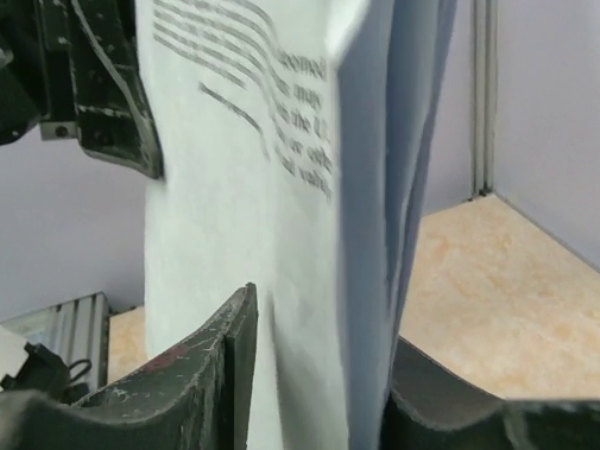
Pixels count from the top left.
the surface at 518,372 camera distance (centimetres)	61
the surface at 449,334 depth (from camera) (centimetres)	68
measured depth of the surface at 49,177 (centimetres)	78
